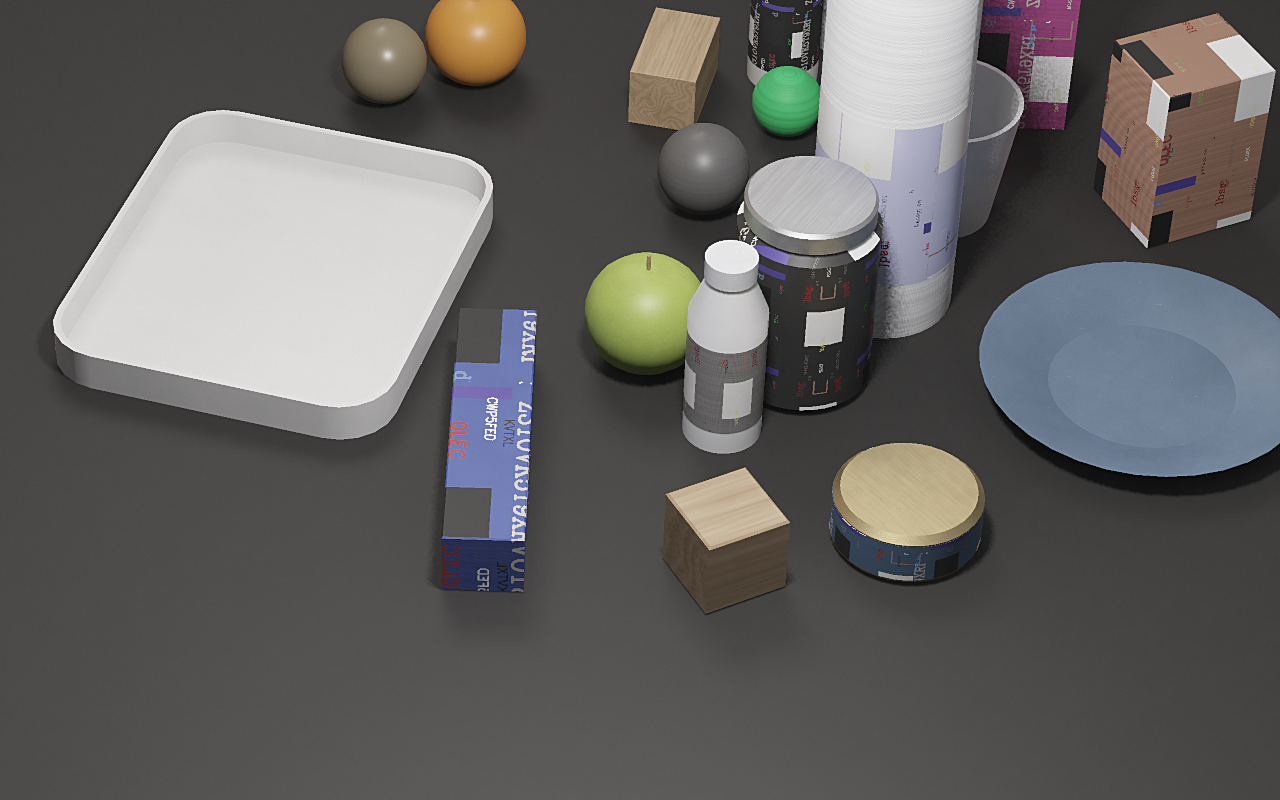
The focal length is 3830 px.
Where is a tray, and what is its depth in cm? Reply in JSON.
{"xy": [276, 274], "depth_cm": 230.0}
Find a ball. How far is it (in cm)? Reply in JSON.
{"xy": [384, 61], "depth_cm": 240.0}
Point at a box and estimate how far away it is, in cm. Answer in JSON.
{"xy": [489, 451], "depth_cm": 213.0}
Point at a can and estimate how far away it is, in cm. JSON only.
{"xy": [906, 512], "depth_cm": 211.0}
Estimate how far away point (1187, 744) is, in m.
2.03
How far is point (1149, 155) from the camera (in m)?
2.32
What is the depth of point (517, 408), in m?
2.16
